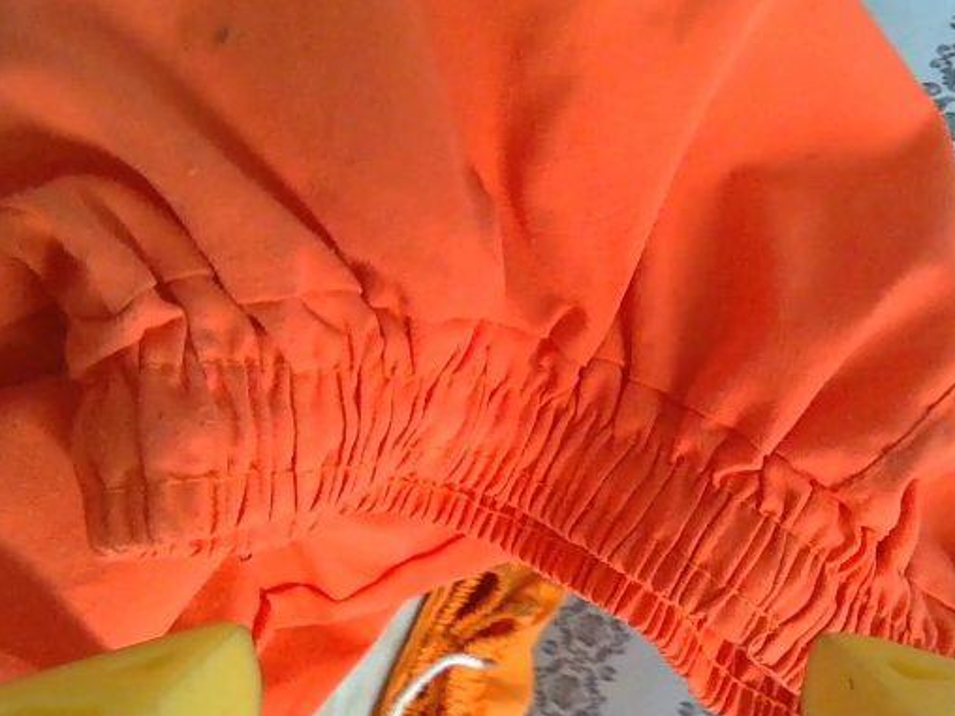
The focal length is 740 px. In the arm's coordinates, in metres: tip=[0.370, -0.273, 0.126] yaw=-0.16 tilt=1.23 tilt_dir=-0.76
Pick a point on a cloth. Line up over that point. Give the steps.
Cloth: pixel (376, 271)
Going straight down, the gripper lands at: (20, 432)
Error right in the image ≈ 0.055 m
Error up in the image ≈ -0.006 m (measured in the arm's xy plane; from this camera angle, the point appears above the landing spot)
Image right, in the arm's axes = (cos(yaw), sin(yaw)) = (cos(-0.16), sin(-0.16)) = (0.987, -0.159)
Image up, in the arm's axes = (-sin(yaw), cos(yaw)) = (0.159, 0.987)
Move = error right × image right + error up × image up = 0.055 × (0.987, -0.159) + (-0.006) × (0.159, 0.987) = (0.053, -0.015) m
Goal = tip + move = (0.370, -0.273) + (0.053, -0.015) = (0.423, -0.288) m
Length of the move = √(0.053² + (-0.015)²) = 0.055 m
Lined up to begin with (within 0.02 m)? 0.055 ≥ 0.02, so no
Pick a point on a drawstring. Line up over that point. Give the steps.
Drawstring: pixel (455, 660)
Going straight down, the gripper lands at: (20, 432)
Error right in the image ≈ 0.050 m
Error up in the image ≈ -0.330 m
Image right, in the arm's axes = (cos(yaw), sin(yaw)) = (cos(-0.16), sin(-0.16)) = (0.987, -0.159)
Image up, in the arm's axes = (-sin(yaw), cos(yaw)) = (0.159, 0.987)
Move = error right × image right + error up × image up = 0.050 × (0.987, -0.159) + (-0.330) × (0.159, 0.987) = (-0.003, -0.334) m
Goal = tip + move = (0.370, -0.273) + (-0.003, -0.334) = (0.367, -0.607) m
Length of the move = √((-0.003)² + (-0.334)²) = 0.334 m
Lined up to begin with (within 0.02 m)? 0.334 ≥ 0.02, so no
